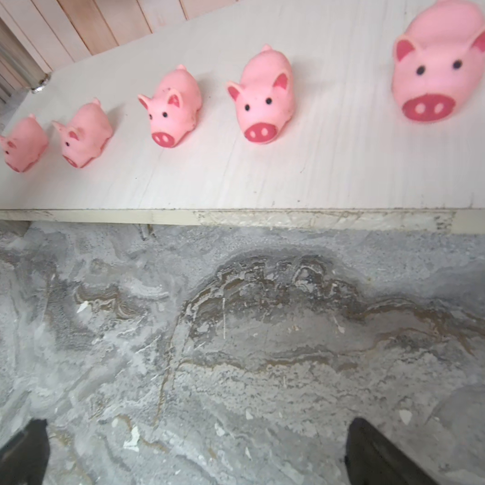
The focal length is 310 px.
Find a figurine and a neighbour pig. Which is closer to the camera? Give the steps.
Figurine: pixel (24, 146), depth ≈ 28.7 cm
Neighbour pig: pixel (173, 106), depth ≈ 19.3 cm
Depths: 19.3 < 28.7
Closer to the camera: neighbour pig
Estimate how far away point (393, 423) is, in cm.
14.7
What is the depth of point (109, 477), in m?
0.197
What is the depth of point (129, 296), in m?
0.260
